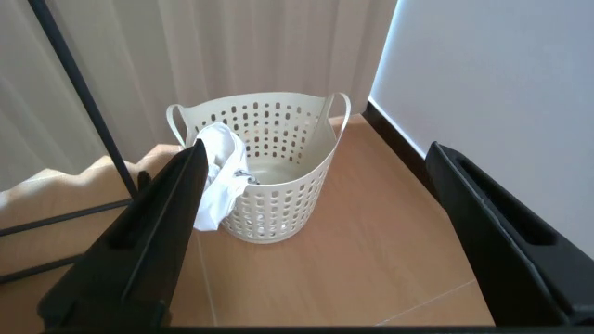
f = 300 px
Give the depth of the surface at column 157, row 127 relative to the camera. 108.7 centimetres
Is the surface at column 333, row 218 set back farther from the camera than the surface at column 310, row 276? Yes
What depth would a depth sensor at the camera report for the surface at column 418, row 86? 106.5 centimetres
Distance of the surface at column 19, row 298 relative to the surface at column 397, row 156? 128.2 centimetres
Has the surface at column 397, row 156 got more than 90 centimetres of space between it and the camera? Yes
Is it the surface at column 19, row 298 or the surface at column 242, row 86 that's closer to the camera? The surface at column 19, row 298
